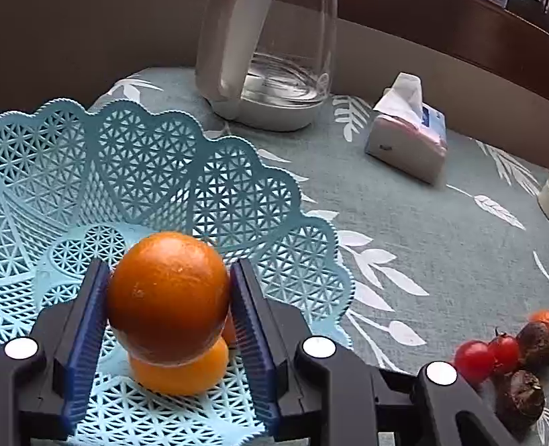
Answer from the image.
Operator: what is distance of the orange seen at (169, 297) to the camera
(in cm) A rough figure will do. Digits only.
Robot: 11
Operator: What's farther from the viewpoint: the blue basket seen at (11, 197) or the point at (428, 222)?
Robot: point at (428, 222)
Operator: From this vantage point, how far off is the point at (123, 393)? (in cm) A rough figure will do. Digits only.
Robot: 17
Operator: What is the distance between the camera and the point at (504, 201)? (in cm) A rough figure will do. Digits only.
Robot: 48
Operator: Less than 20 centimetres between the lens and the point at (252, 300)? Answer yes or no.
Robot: Yes
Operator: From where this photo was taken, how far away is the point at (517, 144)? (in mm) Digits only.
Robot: 705
